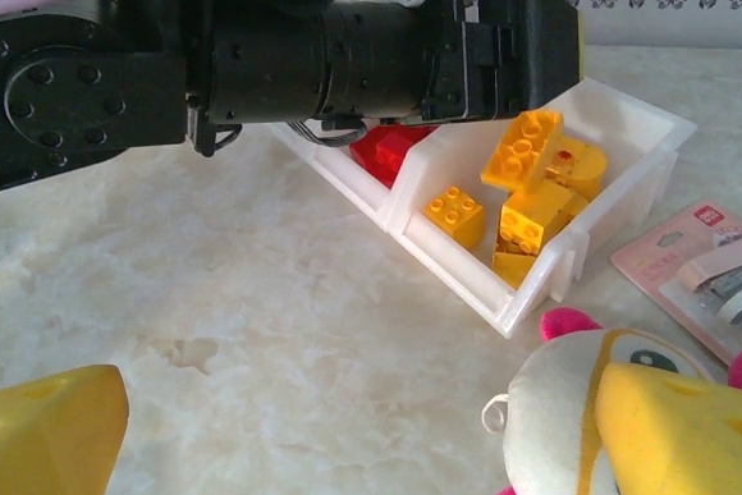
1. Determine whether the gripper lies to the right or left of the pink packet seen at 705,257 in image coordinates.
left
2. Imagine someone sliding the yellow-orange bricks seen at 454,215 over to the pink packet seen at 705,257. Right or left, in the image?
right
